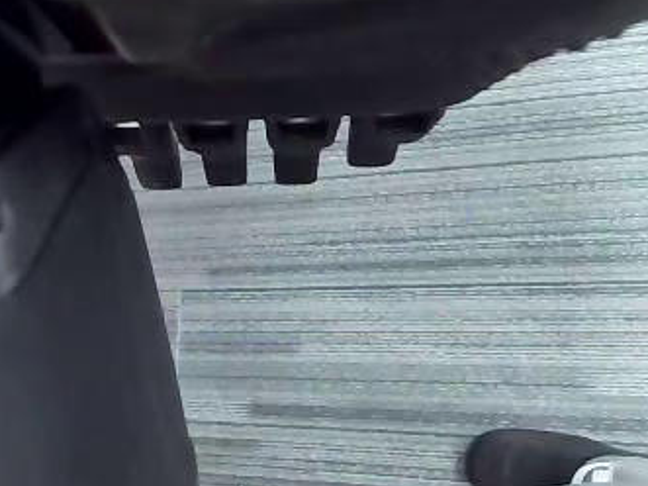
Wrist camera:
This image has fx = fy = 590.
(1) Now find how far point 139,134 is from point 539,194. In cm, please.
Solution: 55.0 cm
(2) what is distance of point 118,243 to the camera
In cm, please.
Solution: 6.5 cm
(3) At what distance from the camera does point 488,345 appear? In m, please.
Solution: 0.565 m
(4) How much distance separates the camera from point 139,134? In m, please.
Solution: 0.088 m
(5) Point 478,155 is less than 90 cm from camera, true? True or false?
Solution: true
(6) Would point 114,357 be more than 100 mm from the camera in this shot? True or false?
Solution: false
